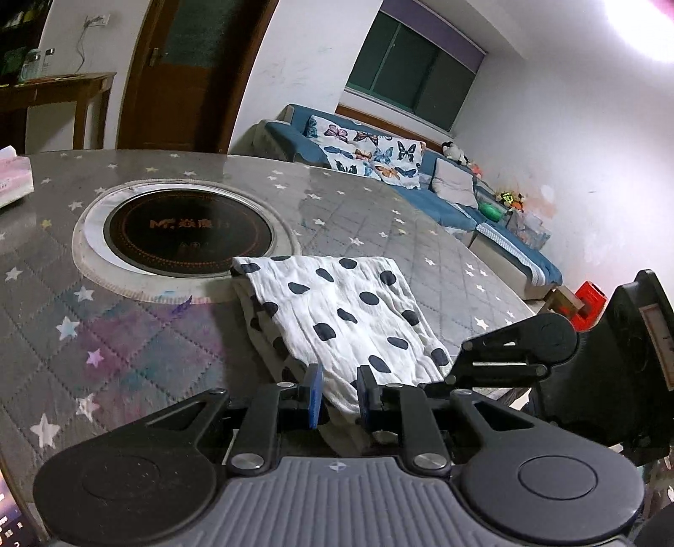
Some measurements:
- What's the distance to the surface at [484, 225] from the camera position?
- 257.0 cm
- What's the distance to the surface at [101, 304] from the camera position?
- 22.6 cm
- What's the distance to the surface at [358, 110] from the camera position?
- 265.9 cm
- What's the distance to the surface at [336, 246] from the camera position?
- 46.6 cm
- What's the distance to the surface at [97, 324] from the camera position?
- 20.9 cm
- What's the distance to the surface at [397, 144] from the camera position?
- 245.7 cm
